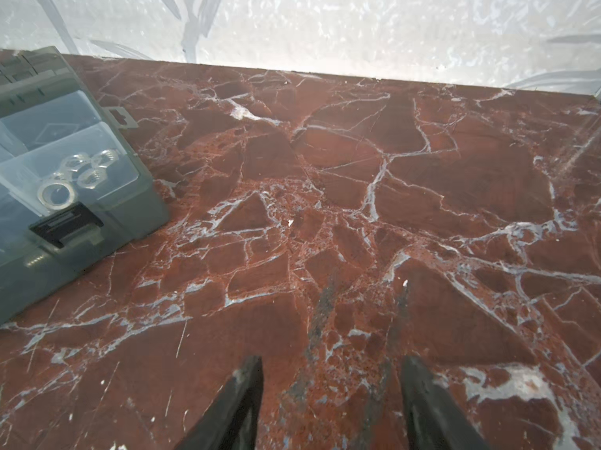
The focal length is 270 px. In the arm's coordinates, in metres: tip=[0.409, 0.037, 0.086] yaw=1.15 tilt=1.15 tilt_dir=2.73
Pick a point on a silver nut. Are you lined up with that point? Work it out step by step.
Silver nut: pixel (92, 176)
Spot straight below the gripper: (326, 399)
Error right in the image ≈ -0.192 m
Error up in the image ≈ 0.142 m
Image right, in the arm's axes = (cos(yaw), sin(yaw)) = (cos(1.15), sin(1.15)) = (0.408, 0.913)
Image up, in the arm's axes = (-sin(yaw), cos(yaw)) = (-0.913, 0.408)
Move = error right × image right + error up × image up = -0.192 × (0.408, 0.913) + 0.142 × (-0.913, 0.408) = (-0.208, -0.117) m
New position = tip + move = (0.409, 0.037) + (-0.208, -0.117) = (0.201, -0.080) m
Length of the move = √((-0.208)² + (-0.117)²) = 0.239 m
Lined up (within 0.02 m)? 0.239 ≥ 0.02, so no
